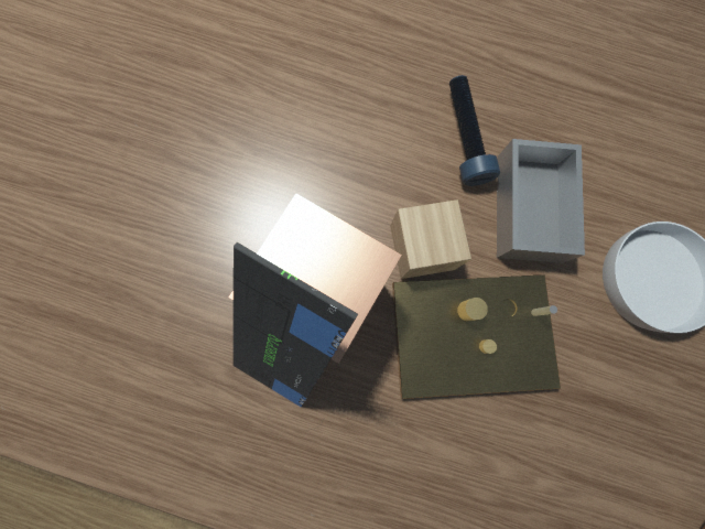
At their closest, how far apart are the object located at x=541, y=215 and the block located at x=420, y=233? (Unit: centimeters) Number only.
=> 4.6
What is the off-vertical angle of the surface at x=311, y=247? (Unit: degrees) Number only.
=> 90
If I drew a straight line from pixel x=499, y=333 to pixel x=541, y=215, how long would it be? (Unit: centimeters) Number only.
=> 13.3
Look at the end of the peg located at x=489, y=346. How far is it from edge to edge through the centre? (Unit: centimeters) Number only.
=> 1.3
